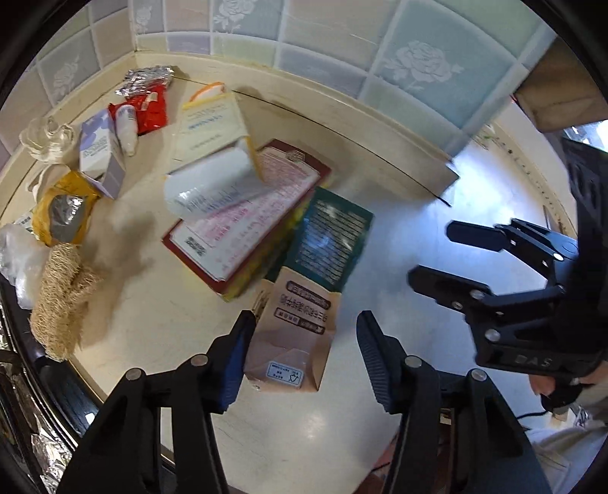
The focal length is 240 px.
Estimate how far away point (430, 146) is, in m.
0.19
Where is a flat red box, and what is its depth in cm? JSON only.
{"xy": [243, 220], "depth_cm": 14.4}
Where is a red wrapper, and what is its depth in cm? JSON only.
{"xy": [150, 108], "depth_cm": 18.6}
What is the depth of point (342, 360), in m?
0.15
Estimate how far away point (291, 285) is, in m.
0.11
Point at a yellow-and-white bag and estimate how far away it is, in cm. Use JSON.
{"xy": [213, 151], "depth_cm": 10.8}
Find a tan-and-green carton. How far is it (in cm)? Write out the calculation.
Location: (304, 304)
Opposite edges: (274, 282), (339, 303)
Size in pixels = √((339 - 274)² + (303 - 282)²) = 68 px
Real size ≈ 3.4 cm
Distance from the camera = focal length × real size / size in pixels = 240 × 3.4 / 68 = 12.0 cm
